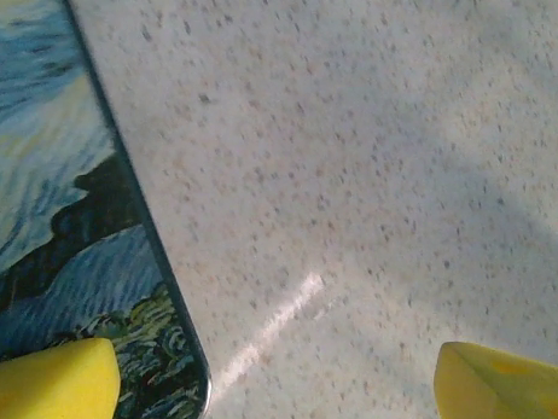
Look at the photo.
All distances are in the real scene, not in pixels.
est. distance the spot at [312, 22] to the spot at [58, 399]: 17.8 centimetres
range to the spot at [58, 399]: 7.1 centimetres
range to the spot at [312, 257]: 20.3 centimetres
